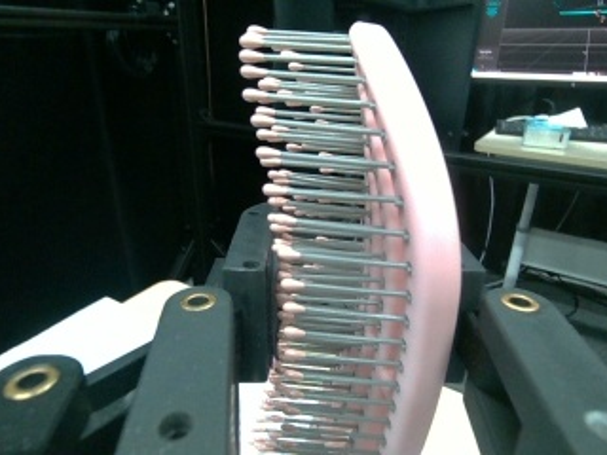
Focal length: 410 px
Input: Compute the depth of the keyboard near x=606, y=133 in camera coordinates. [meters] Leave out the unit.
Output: 1.09
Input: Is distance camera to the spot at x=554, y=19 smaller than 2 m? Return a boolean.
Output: True
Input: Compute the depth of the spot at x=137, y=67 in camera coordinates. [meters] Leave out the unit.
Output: 1.25
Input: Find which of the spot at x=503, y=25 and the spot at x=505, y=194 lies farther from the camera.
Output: spot at x=505, y=194
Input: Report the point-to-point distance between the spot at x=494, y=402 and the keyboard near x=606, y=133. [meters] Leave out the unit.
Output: 1.31
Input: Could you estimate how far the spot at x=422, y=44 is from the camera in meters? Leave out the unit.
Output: 1.53
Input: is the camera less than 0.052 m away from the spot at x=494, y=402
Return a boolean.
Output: False
